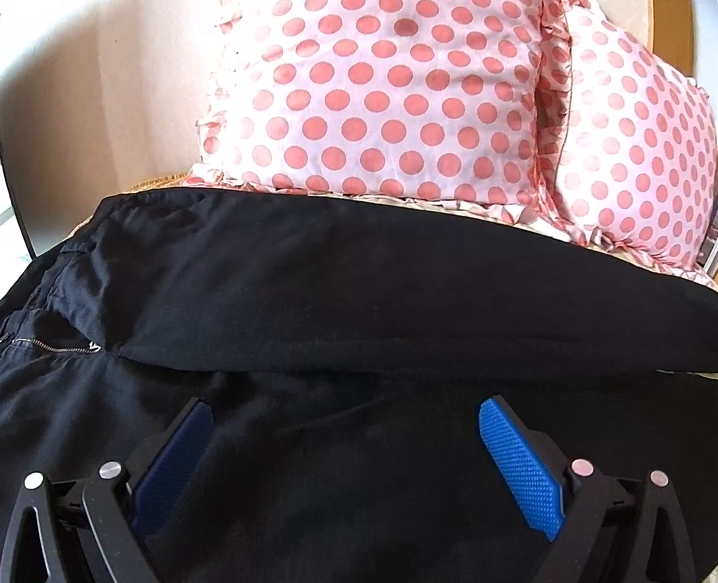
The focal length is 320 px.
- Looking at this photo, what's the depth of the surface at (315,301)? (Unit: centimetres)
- Around 20.1 centimetres.
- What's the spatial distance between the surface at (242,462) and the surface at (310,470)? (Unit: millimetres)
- Around 32 millimetres.
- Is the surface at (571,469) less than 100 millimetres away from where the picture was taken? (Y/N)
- Y.
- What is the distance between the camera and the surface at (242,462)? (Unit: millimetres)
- Around 127 millimetres.
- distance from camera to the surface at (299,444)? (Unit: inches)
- Around 5.5 inches.
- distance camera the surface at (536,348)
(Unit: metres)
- Around 0.182 metres.
